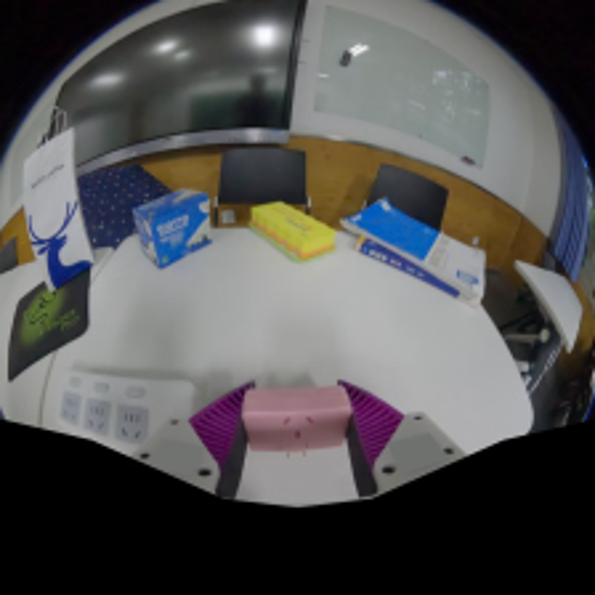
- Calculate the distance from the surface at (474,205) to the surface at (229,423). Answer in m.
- 2.353 metres
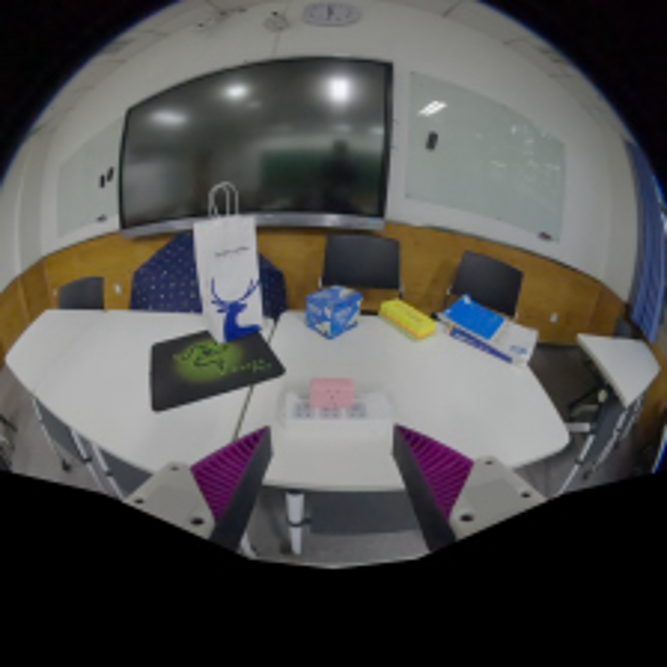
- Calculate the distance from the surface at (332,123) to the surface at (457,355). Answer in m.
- 1.329 metres
